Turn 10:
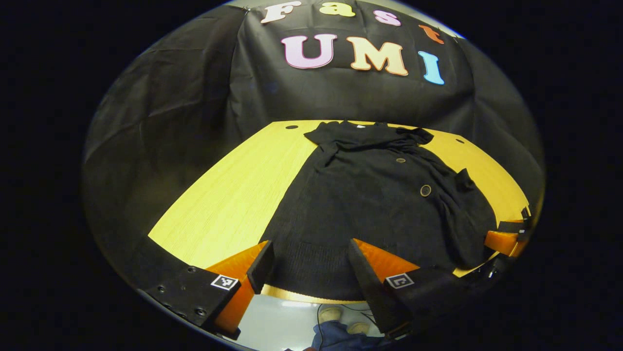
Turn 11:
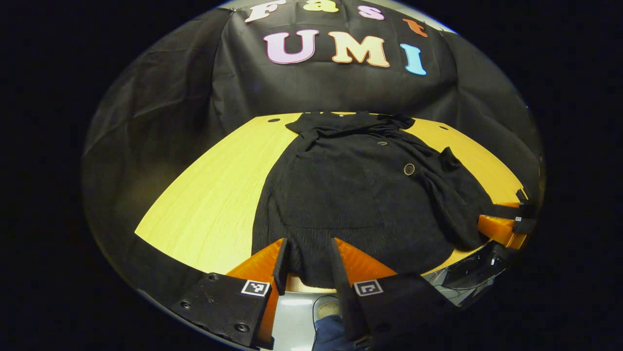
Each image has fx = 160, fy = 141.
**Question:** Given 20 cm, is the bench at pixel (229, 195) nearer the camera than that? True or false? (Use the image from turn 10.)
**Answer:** false

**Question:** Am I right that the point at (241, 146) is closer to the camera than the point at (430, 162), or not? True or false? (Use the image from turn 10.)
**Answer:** false

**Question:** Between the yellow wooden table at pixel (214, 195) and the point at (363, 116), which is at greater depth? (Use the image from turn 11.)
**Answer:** the point at (363, 116)

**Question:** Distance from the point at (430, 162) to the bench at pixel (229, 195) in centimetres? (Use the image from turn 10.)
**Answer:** around 40.4 cm

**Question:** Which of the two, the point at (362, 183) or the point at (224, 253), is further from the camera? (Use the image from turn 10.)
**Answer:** the point at (362, 183)

